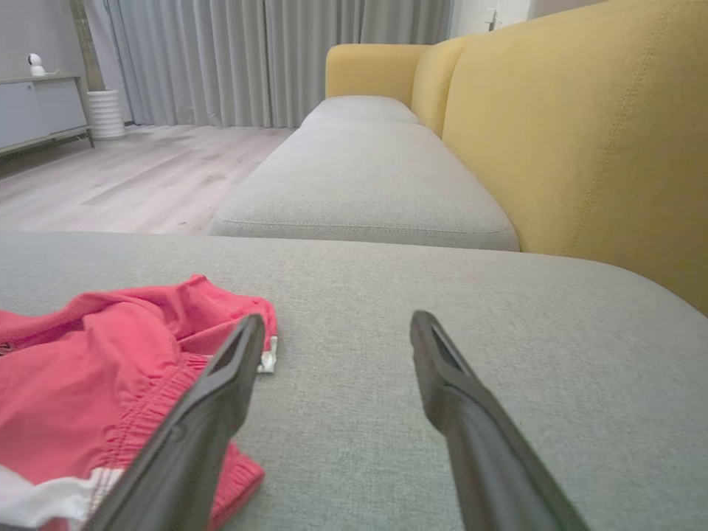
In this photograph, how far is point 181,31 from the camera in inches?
129.25

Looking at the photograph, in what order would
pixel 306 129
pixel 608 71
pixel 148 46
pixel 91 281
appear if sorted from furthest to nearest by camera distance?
pixel 148 46, pixel 306 129, pixel 608 71, pixel 91 281

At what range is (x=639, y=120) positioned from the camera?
1.569 feet

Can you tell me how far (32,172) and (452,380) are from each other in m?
2.85

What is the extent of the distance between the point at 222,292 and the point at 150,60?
13.438 feet

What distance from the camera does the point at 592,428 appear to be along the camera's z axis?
22.3cm

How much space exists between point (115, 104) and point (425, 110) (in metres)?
2.59

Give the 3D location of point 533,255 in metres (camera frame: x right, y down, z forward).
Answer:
(0.226, -0.012, 0.474)

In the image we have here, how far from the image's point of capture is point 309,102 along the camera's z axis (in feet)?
11.49

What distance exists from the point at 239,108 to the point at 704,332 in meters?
3.85

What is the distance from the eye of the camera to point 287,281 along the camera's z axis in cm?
34.5

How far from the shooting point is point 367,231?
61.1 cm

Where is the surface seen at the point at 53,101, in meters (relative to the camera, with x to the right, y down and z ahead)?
(-1.948, -1.072, 2.266)

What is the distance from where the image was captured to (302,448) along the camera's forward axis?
0.644 feet

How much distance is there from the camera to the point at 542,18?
0.84m

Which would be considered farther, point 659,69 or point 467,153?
point 467,153

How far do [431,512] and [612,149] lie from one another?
1.721ft

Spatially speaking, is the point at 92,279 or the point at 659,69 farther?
the point at 659,69

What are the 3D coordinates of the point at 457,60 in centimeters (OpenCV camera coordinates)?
(39.1, -77.4, 145.4)

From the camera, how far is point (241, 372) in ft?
0.27

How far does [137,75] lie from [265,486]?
432.2cm

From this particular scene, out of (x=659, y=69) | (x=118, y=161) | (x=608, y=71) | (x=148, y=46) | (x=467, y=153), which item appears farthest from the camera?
(x=148, y=46)

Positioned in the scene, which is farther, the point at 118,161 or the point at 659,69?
the point at 118,161
